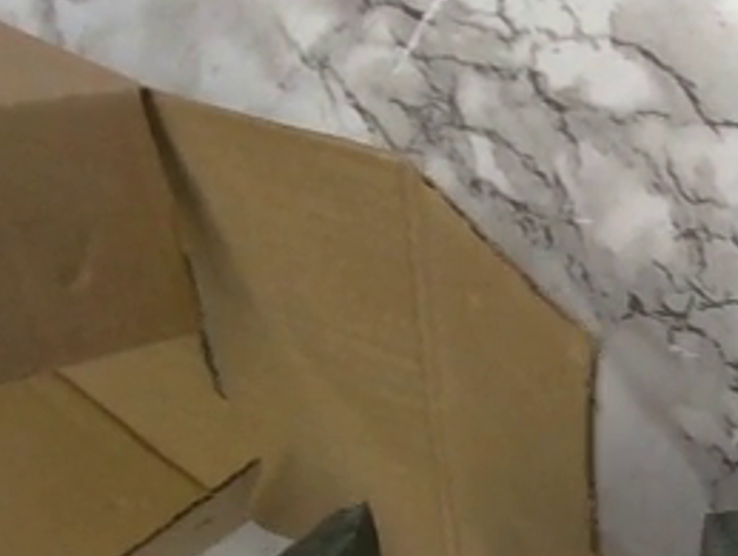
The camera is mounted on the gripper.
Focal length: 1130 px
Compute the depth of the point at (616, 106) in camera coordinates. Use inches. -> 9.7 inches
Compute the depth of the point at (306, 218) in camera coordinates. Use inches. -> 6.5 inches
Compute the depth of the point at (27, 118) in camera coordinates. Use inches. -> 6.7 inches
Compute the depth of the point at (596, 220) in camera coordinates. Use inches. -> 9.5 inches
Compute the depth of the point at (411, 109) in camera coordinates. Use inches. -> 11.3 inches
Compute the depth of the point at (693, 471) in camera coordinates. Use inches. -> 8.3 inches
